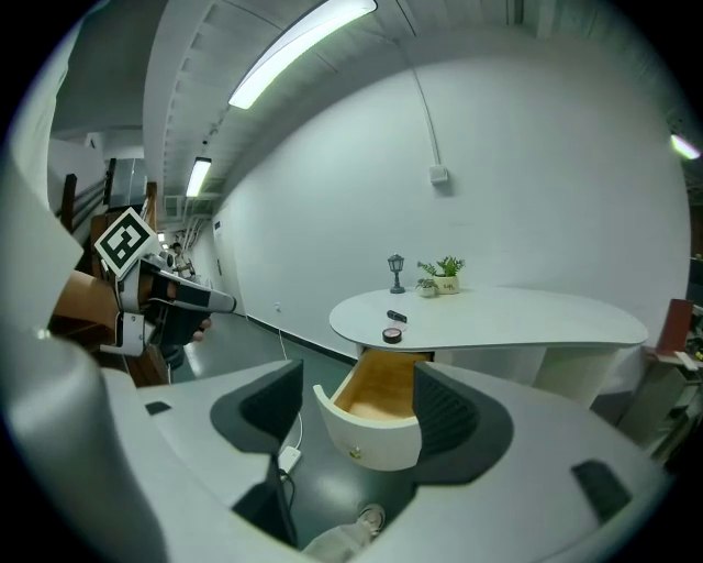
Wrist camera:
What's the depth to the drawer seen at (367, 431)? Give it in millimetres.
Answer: 240 millimetres
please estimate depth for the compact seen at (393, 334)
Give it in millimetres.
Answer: 398 millimetres
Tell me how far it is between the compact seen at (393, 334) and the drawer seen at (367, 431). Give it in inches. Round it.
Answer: 9 inches
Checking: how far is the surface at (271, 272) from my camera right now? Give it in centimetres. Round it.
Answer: 182 centimetres
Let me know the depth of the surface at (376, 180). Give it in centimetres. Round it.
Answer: 95 centimetres
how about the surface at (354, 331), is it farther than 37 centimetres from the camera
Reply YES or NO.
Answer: YES
